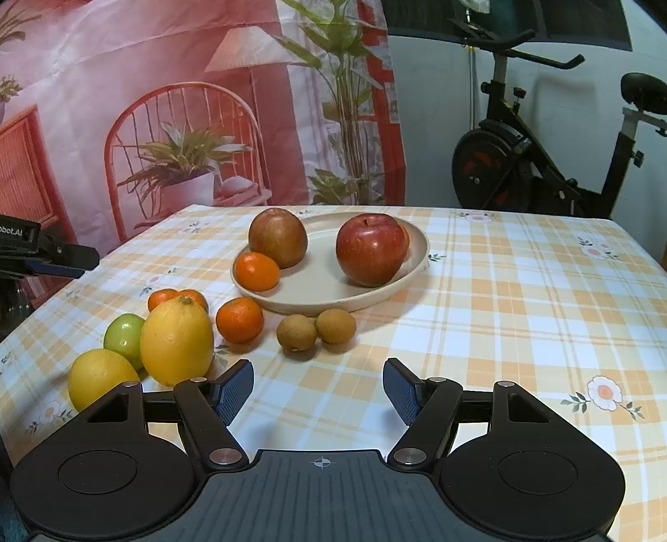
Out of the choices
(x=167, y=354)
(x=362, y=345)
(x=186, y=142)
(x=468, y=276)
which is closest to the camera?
(x=167, y=354)

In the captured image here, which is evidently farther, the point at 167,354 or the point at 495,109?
the point at 495,109

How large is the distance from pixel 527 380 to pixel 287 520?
0.186 meters

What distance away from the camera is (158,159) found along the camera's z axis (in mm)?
635

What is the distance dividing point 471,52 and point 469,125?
43.1 centimetres

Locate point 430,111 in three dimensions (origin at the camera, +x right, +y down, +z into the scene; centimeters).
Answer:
(48.1, -78.4, 134.3)

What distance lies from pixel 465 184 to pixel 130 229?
1.354 meters

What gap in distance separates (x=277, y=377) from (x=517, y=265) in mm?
255

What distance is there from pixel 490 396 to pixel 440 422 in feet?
0.088

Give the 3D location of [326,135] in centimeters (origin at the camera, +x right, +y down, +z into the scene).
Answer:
(-1.7, -40.0, 86.5)

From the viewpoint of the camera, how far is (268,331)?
0.818ft

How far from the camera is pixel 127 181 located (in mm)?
611

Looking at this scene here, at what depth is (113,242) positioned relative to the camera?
639 millimetres

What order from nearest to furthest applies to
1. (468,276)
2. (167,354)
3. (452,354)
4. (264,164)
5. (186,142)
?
1. (167,354)
2. (452,354)
3. (468,276)
4. (186,142)
5. (264,164)

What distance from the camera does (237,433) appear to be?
0.543 feet

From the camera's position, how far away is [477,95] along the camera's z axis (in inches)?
52.86

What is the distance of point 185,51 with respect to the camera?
558mm

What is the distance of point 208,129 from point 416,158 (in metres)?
1.057

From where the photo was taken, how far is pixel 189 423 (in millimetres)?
64

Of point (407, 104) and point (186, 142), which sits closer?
point (186, 142)

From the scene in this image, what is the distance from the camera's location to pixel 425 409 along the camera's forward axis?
75 mm

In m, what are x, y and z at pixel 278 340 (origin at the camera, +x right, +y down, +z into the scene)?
(-0.043, 0.054, 0.238)

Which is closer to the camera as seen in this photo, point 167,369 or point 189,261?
point 167,369
